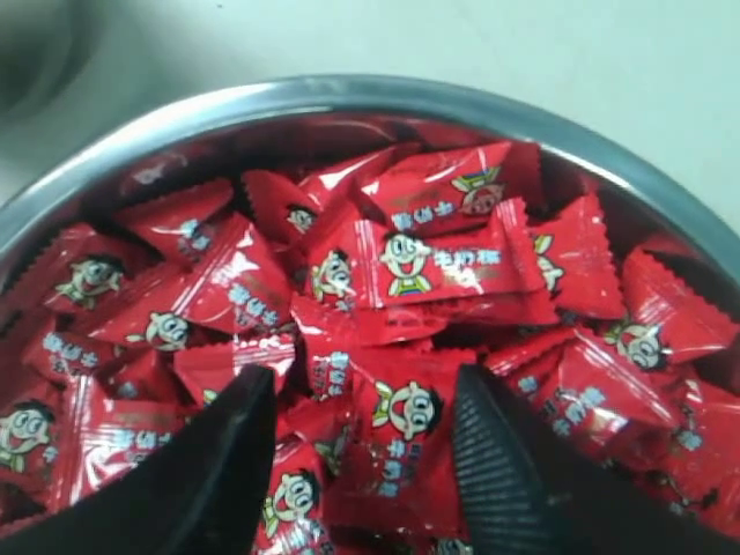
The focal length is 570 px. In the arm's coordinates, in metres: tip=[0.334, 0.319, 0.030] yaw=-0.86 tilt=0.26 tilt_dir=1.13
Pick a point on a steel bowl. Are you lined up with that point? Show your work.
Steel bowl: pixel (302, 121)
Where the gripper would land: (370, 383)
Error right in the picture ≈ -0.016 m
Error up in the picture ≈ 0.059 m
Picture right, in the arm's axes = (cos(yaw), sin(yaw)) = (cos(-0.86), sin(-0.86)) = (0.652, -0.758)
Picture up, in the arm's axes = (-sin(yaw), cos(yaw)) = (0.758, 0.652)
Move = error right · picture right + error up · picture up = -0.016 · (0.652, -0.758) + 0.059 · (0.758, 0.652) = (0.034, 0.051) m
Target = tip + move = (0.334, 0.319) + (0.034, 0.051) = (0.368, 0.370) m
Distance to move = √(0.034² + 0.051²) = 0.061 m
Lined up (within 0.02 m)? 0.061 ≥ 0.02, so no
